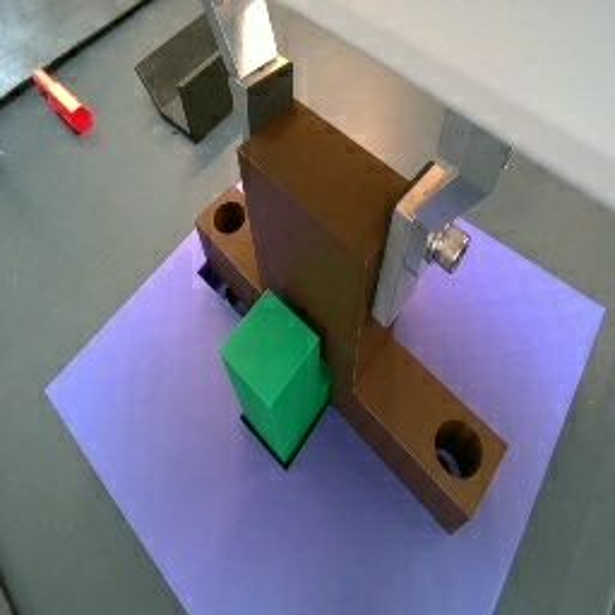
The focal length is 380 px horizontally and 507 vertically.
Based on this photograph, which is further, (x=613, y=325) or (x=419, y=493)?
(x=613, y=325)

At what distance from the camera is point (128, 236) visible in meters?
0.337

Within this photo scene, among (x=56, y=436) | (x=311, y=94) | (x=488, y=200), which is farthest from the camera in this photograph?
(x=311, y=94)

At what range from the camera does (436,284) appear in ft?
0.743

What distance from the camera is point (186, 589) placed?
16.8cm

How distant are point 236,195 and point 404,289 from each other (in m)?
0.146

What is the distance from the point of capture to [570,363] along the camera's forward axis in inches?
7.86

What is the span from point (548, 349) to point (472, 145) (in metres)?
0.155

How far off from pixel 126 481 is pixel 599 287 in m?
0.334

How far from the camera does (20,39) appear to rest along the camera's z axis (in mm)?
442

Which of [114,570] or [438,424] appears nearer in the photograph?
[438,424]

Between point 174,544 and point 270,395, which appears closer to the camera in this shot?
point 270,395

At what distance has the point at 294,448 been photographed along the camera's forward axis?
186mm

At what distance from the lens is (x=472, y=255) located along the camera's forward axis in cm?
23.4

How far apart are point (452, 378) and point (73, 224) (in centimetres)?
34.0

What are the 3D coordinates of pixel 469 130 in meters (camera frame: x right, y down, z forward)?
(0.040, -0.032, 0.089)

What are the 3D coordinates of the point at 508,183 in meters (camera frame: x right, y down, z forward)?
(0.183, -0.084, 0.329)

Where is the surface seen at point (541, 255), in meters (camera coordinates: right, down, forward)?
(0.191, -0.032, 0.295)

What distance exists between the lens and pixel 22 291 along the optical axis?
1.045ft

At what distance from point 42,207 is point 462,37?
0.410m

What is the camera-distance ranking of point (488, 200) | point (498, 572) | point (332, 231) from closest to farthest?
point (332, 231) < point (498, 572) < point (488, 200)

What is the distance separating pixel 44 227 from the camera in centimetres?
34.9

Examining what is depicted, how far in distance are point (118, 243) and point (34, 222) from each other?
0.093 metres
